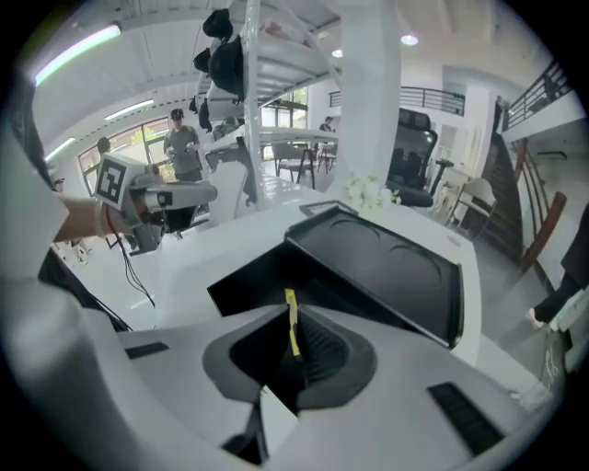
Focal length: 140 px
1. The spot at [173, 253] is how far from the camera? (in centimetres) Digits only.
26.9
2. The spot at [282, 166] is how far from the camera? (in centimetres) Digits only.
152.4
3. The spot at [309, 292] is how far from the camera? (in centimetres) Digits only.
20.9
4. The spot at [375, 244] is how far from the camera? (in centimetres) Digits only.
19.3
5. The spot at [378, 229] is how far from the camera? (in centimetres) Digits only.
22.4
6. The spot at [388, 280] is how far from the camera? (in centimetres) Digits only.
14.0
